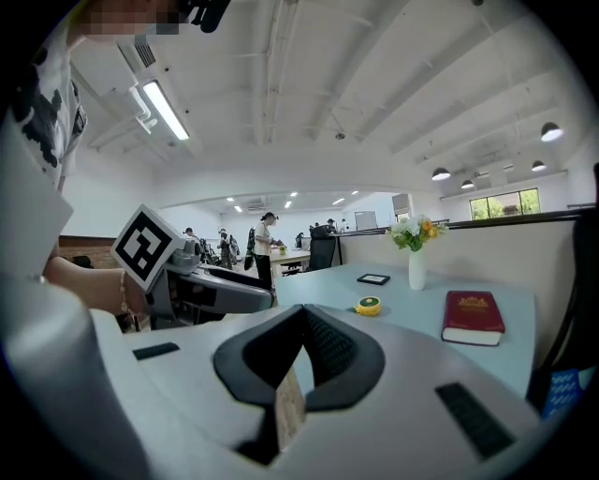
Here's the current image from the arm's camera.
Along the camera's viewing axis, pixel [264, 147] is 2.96 m out.
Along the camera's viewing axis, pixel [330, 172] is 3.31 m out.
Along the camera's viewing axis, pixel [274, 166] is 3.03 m out.
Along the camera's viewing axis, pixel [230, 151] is 2.80 m out.
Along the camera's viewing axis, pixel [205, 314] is 0.15 m out.
